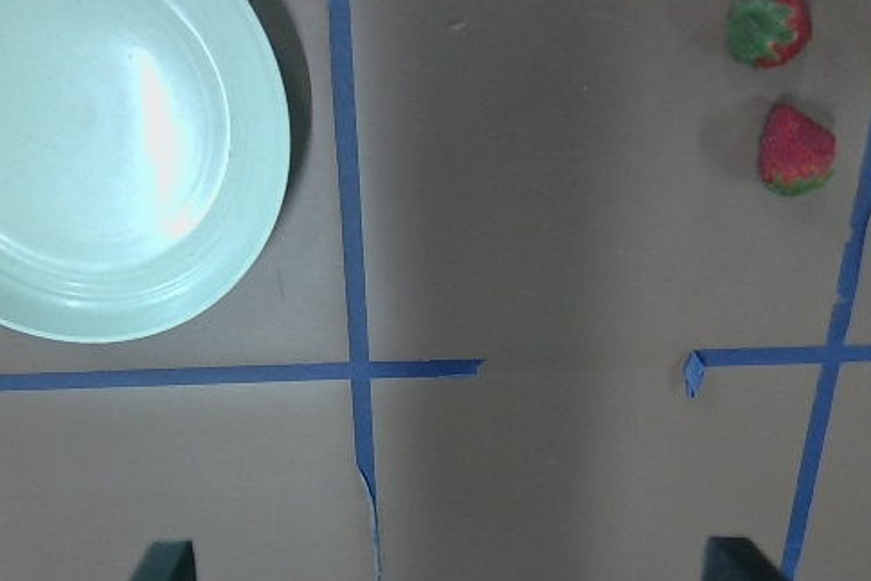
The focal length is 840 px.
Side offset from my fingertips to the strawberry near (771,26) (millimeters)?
Right 135 mm
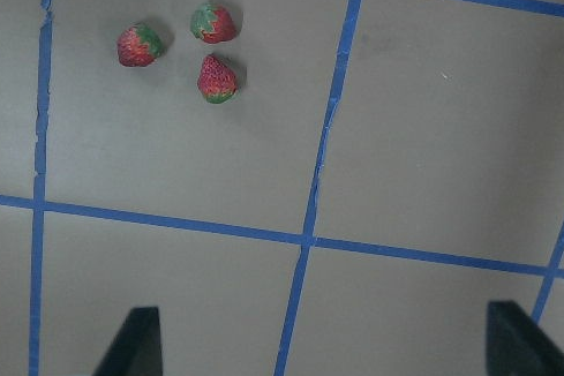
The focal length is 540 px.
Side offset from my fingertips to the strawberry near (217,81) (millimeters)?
Left 64 mm
